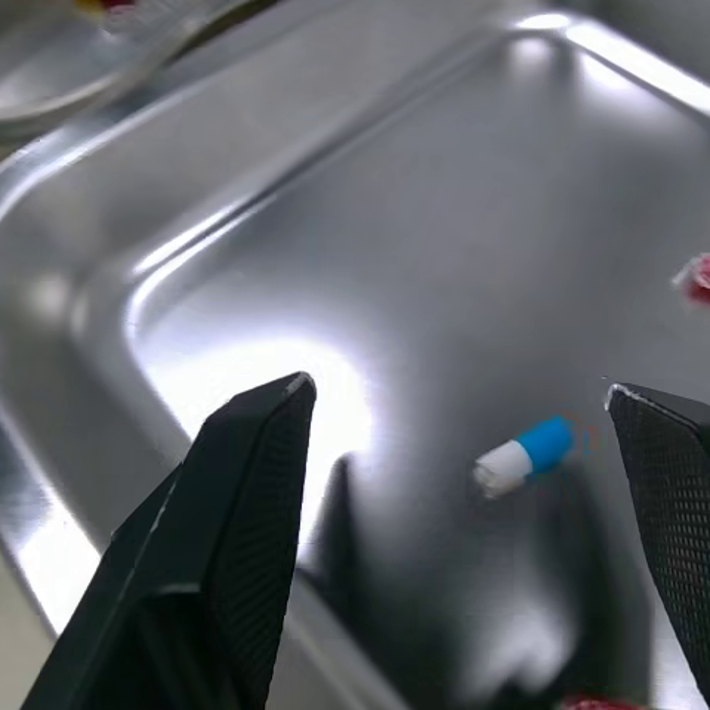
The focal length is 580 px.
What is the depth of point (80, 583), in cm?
8.5
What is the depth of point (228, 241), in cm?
14.6
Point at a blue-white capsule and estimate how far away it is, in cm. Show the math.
Position in the image: (542, 447)
Edges: (478, 482), (572, 431)
Span in pixels = sqrt((572 - 478)^2 + (482 - 431)^2) = 107 px
Real span: about 2.2 cm
Depth = focal length * real span / span in pixels = 580 * 2.2 / 107 = 11.9 cm
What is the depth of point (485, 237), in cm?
14.8
